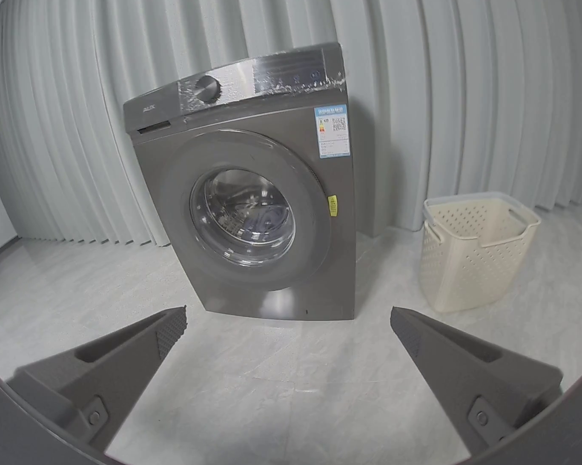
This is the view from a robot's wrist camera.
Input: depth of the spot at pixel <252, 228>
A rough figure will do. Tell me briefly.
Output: Approximately 74 cm.
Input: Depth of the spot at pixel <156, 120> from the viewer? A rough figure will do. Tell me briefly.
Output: About 45 cm.
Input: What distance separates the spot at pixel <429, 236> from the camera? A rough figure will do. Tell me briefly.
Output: Estimated at 70 cm.
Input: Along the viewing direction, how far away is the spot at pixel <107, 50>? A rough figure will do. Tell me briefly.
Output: Close to 71 cm.
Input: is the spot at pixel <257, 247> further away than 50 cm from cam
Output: Yes.
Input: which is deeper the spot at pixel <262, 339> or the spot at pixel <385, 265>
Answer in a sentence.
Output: The spot at pixel <385, 265> lies farther out.
